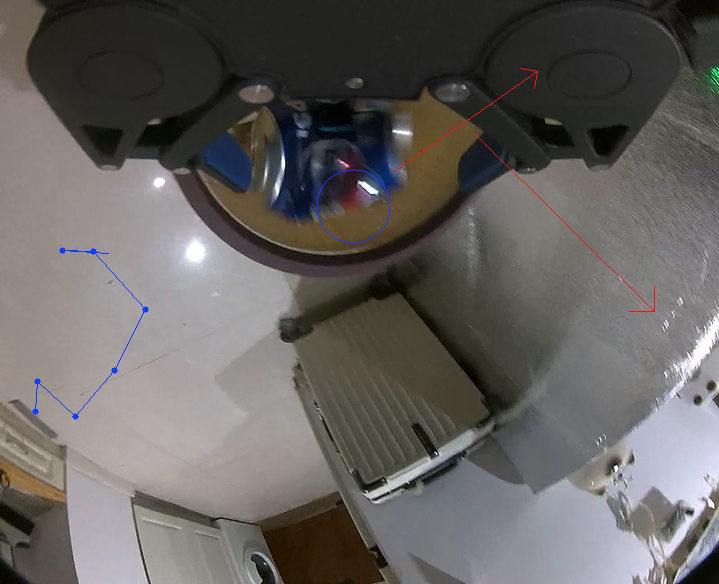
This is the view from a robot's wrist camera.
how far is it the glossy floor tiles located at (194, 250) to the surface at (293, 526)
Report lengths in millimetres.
2704 millimeters
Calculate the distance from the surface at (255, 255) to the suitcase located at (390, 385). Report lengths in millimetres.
630 millimeters
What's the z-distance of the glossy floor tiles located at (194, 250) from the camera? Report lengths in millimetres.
713 millimeters
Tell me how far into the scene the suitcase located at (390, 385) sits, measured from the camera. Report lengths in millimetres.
750 millimeters
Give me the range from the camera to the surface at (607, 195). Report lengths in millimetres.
242 millimeters
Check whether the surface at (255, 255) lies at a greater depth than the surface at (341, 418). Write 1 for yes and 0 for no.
0
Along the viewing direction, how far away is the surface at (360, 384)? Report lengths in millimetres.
768 millimeters
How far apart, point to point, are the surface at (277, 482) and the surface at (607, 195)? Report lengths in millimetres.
2036 millimeters
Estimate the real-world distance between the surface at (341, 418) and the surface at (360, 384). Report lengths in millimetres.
96 millimeters
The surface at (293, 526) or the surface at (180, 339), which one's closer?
The surface at (180, 339)
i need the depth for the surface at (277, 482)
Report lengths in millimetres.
1647 millimeters
